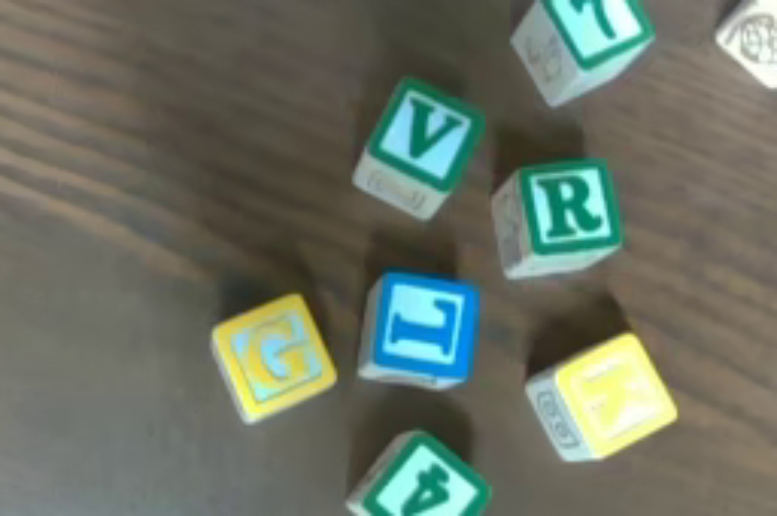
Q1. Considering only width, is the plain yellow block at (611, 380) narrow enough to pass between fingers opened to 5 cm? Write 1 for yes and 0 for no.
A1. 1

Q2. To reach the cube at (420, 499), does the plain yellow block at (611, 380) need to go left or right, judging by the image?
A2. Left.

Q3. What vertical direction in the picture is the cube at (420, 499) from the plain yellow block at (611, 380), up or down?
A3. Down.

